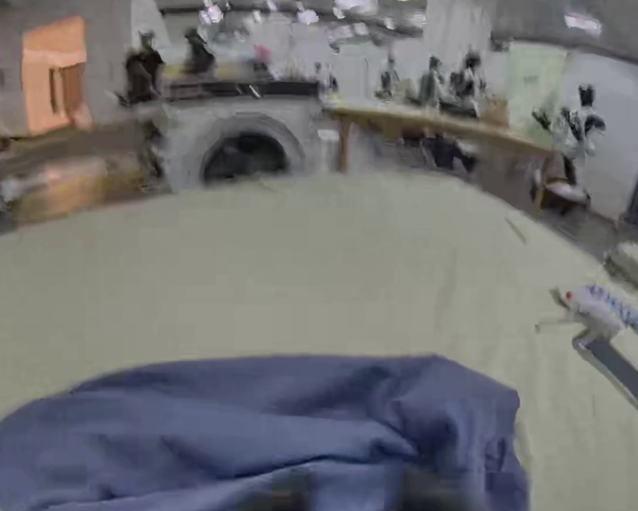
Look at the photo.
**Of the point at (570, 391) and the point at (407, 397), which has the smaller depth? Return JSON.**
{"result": "point at (407, 397)"}

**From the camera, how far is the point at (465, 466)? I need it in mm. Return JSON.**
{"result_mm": 140}

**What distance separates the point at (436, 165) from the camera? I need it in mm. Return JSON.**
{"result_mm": 3983}

